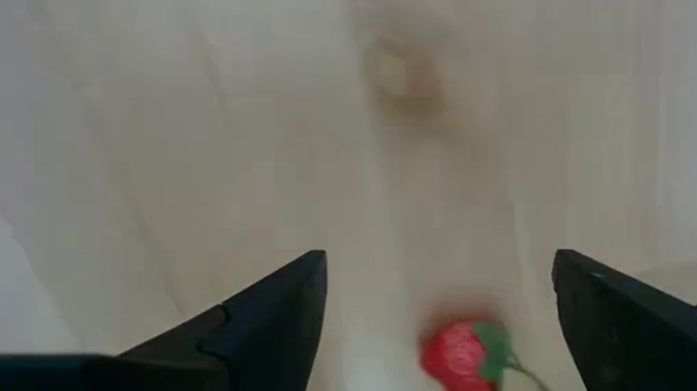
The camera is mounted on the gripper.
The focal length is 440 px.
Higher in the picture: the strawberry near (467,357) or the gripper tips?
The gripper tips
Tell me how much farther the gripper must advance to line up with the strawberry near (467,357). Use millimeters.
40
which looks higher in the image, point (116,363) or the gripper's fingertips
The gripper's fingertips
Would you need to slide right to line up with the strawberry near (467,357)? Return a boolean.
True
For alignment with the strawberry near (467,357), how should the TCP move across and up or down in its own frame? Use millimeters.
right: 20 / down: 61
